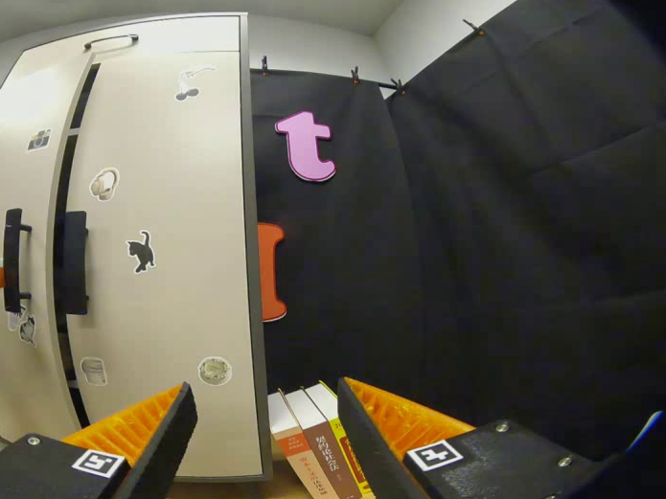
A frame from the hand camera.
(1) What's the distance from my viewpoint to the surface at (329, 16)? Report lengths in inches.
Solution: Estimated at 63.0 in.
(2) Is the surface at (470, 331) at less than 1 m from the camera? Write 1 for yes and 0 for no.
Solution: 1
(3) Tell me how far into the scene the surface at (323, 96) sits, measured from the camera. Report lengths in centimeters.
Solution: The surface at (323, 96) sits about 100.8 cm away.
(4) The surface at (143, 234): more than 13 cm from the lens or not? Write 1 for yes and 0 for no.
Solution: 1
